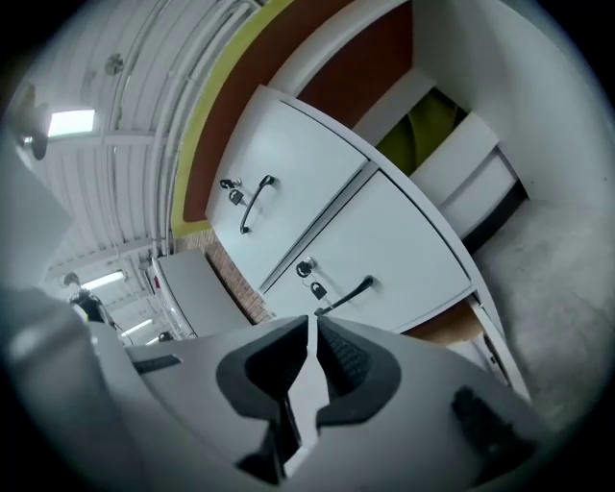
1. How much farther than the spot at column 407, row 240 is the spot at column 349, row 294 from the camera?
~1.4 inches
2. Of the spot at column 398, row 310 and the spot at column 212, row 283, which has the smaller depth?
The spot at column 398, row 310
3. What's the distance from my viewpoint to the spot at column 279, row 192?
~7.6 inches
